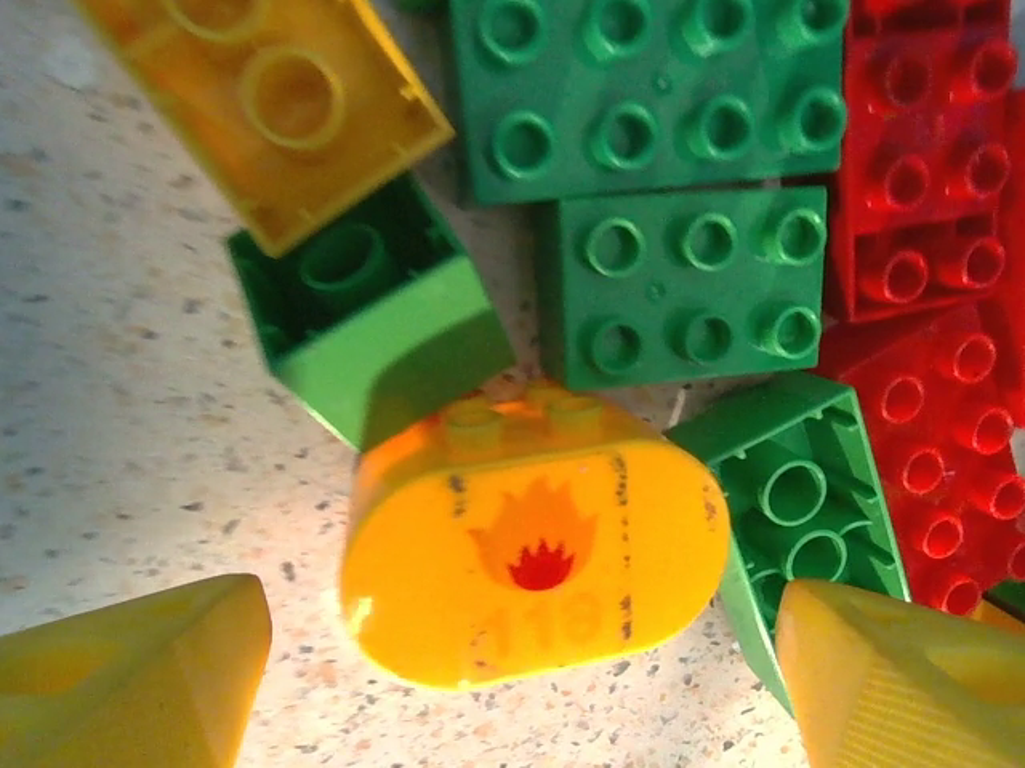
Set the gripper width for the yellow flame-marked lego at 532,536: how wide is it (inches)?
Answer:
2.4
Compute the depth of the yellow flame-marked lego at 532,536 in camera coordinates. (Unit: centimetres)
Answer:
9.5
